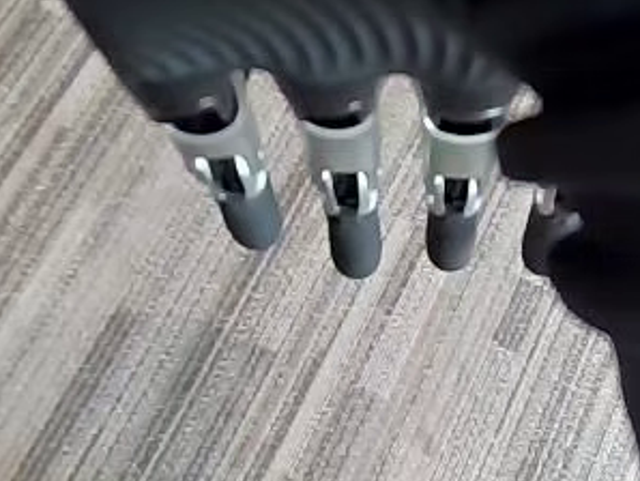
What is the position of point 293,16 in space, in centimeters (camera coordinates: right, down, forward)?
(-0.3, -2.5, 8.1)

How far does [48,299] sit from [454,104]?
1.687 ft

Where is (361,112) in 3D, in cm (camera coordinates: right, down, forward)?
(1.0, -2.8, 15.4)

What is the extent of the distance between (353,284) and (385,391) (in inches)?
3.94

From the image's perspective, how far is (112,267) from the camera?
23.03 inches

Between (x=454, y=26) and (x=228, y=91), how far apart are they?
0.06 metres

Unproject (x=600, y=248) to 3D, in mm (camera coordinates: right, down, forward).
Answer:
(28, 1, 62)

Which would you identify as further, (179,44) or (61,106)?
(61,106)

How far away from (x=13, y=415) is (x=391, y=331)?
1.021 ft

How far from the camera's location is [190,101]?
4.83 inches

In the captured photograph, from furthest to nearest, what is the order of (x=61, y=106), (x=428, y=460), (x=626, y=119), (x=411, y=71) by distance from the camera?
(x=61, y=106), (x=428, y=460), (x=411, y=71), (x=626, y=119)

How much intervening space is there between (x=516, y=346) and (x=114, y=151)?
390 mm

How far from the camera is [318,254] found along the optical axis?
23.22 inches

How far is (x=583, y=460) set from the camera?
535 mm

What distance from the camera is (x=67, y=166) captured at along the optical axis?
61.0 centimetres

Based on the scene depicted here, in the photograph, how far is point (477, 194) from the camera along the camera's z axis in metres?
0.16

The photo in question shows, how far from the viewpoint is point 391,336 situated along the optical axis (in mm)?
569

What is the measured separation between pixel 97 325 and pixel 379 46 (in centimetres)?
53.1

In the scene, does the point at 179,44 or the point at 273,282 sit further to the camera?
the point at 273,282

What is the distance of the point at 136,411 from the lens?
55.0 centimetres

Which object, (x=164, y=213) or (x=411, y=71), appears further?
(x=164, y=213)

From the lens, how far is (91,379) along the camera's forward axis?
1.827 feet

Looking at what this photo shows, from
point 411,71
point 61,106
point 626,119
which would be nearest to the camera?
point 626,119
